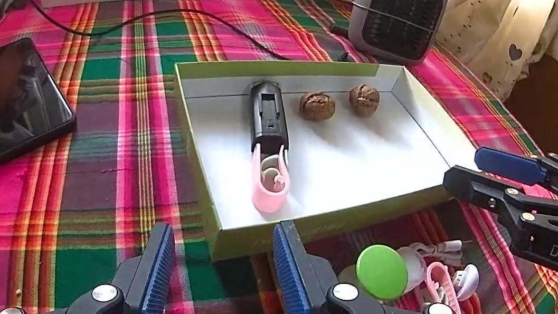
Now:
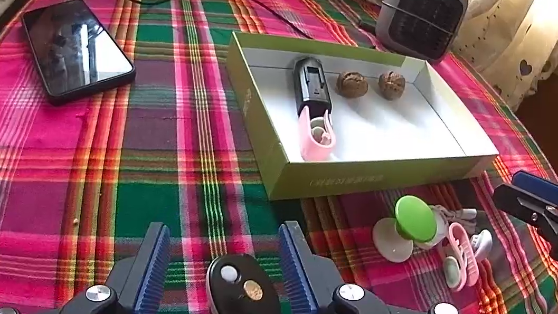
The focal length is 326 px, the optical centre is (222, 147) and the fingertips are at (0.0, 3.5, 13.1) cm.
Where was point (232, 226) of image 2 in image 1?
[172, 292]
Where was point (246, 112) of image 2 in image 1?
[189, 158]
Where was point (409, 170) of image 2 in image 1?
[375, 212]
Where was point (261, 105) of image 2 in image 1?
[197, 158]
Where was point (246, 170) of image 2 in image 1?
[189, 226]
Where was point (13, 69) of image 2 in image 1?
out of view
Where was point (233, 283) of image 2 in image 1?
out of view
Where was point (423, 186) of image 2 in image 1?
[399, 219]
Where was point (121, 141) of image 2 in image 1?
[60, 201]
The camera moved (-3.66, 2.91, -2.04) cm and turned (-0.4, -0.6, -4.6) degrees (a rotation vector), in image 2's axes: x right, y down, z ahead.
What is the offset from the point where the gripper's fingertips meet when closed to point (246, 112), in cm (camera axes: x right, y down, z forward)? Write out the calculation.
Same point in image 1: (189, 158)
Lens distortion: small
Corrected for the turn = (189, 158) rotated by (0.4, 0.6, 4.6) degrees = (192, 153)
Shift in x = 192 - 246 = -54 px
Pixels from centre = 192 - 222 = -30 px
Depth = (focal length · move right - pixels from centre · move ahead) / shift = (326 · (-3.66) - (-30) · (-2.04)) / (-54) = (-1193.16 - 61.2) / (-54) = -1254.36 / (-54) = 23.2 cm
Right of the camera = (x - centre x) · depth / focal length = (246 - 222) · 23.2 / 326 = 1.7 cm
Down from the camera = (y - centre y) · depth / focal length = (112 - 147) · 23.2 / 326 = -2.5 cm
From the fingertips = (right, down, depth) - fingertips = (1.7, -2.5, 23.2) - (0.0, 3.5, 13.1) = (1.7, -6.0, 10.1) cm
Between the fingers? no
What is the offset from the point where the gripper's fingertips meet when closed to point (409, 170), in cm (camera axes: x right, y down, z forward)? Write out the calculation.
Same point in image 1: (375, 212)
Lens distortion: too large to triangulate
Estimated depth ≈ 20.1 cm
Right of the camera ≈ 13.1 cm
Down from the camera ≈ 1.6 cm
From the fingertips = (right, down, depth) - fingertips = (13.1, 1.6, 20.1) - (0.0, 3.5, 13.1) = (13.1, -1.9, 7.0) cm
Between the fingers? no
